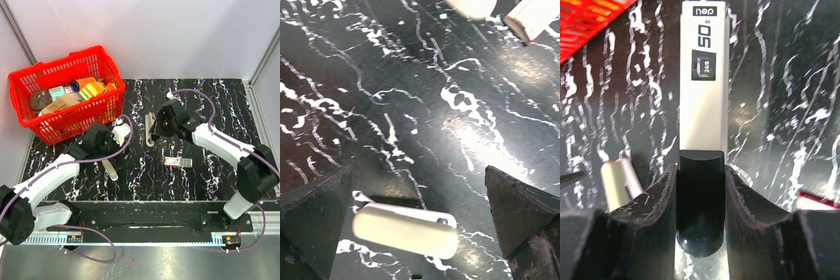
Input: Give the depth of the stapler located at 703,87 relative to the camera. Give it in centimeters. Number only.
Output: 12.2
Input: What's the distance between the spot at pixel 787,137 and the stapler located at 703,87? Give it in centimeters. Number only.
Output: 15.7
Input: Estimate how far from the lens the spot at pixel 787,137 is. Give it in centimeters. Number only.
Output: 24.6
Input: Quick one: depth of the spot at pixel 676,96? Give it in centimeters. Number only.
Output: 30.7
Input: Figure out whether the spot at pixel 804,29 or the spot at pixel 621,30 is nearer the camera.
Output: spot at pixel 804,29
